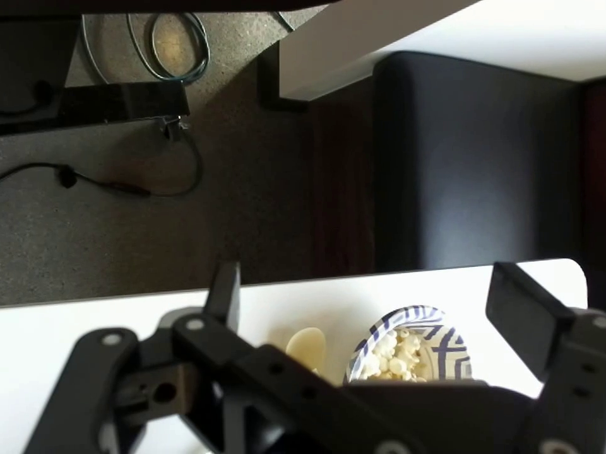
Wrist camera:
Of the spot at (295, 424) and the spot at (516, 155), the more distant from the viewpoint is the spot at (516, 155).
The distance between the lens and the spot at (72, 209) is 0.940 m.
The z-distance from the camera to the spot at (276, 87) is 1.123 m.
